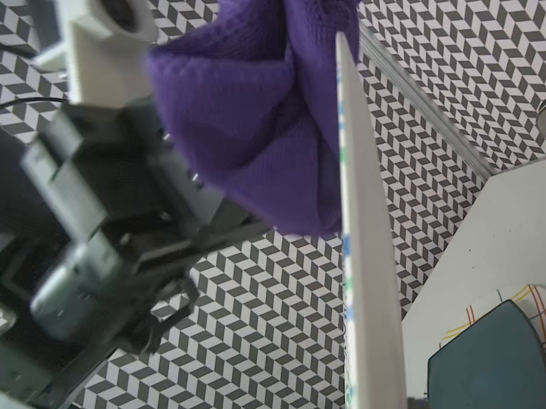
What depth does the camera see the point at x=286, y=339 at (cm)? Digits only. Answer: 69.1
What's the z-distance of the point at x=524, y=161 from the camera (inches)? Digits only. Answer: 24.1
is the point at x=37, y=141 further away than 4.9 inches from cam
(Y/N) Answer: Y
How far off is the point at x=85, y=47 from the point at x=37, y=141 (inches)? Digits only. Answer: 2.1
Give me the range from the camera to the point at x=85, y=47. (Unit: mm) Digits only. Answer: 191
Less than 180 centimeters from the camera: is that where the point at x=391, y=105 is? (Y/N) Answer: Y
